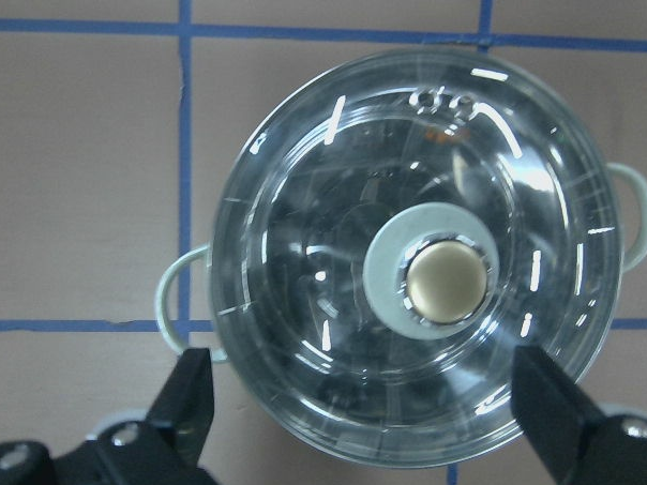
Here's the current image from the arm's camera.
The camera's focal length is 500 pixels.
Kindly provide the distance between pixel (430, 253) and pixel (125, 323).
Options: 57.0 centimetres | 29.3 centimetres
29.3 centimetres

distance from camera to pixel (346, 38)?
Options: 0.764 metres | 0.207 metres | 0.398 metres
0.398 metres

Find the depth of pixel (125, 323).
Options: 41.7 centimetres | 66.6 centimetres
41.7 centimetres

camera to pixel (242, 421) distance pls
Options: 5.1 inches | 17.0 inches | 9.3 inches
17.0 inches

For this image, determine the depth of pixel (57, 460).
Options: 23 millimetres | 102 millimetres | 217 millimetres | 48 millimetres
102 millimetres

